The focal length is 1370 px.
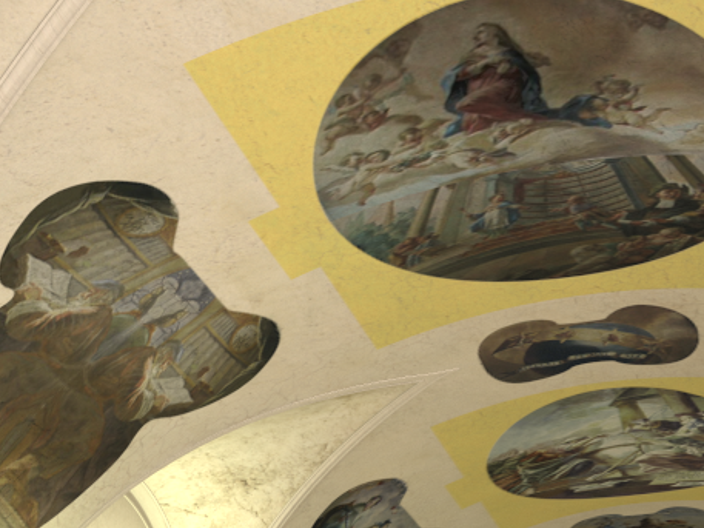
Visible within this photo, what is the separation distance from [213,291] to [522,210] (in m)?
2.86

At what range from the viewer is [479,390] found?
626 inches

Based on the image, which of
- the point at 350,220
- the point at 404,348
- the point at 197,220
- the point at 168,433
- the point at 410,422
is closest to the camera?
the point at 197,220

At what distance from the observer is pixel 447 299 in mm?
13704

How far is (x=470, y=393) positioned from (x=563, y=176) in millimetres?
4739

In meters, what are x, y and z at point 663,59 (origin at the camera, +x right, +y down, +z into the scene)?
(2.30, -1.51, 10.13)

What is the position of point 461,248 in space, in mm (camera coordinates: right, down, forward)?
(1028, -142, 12833)

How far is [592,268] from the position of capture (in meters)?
13.4

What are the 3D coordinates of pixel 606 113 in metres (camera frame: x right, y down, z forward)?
(2.01, -1.19, 10.86)

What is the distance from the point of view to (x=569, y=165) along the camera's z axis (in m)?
11.6

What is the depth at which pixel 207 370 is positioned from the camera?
1318 centimetres

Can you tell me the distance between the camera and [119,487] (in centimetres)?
1353

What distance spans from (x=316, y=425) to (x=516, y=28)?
697 cm

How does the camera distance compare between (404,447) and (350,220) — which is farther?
(404,447)

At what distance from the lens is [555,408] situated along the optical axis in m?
16.8

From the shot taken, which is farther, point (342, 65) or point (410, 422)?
point (410, 422)

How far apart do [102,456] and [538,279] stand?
4.58 meters

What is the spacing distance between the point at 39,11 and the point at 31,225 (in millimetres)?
1989

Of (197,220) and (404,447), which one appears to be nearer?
(197,220)

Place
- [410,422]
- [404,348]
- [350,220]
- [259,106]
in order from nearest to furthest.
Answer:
1. [259,106]
2. [350,220]
3. [404,348]
4. [410,422]

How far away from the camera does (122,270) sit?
1135 centimetres

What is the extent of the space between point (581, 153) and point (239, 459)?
255 inches

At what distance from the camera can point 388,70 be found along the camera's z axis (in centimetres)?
1026
